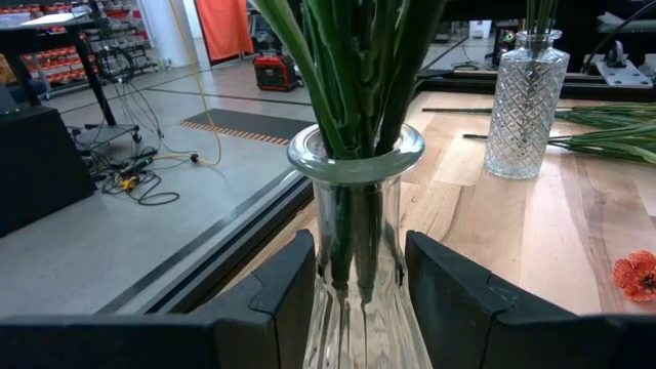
If the camera pans steadily, which direction, right or left, makes the orange petal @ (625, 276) drop out of view soonest? left
Scanning the photo from top to bottom, do you reach the orange petal after the diamond-cut vase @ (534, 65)? yes
Where, left or right, would the diamond-cut vase be in a top-bottom flipped copy of the picture? right
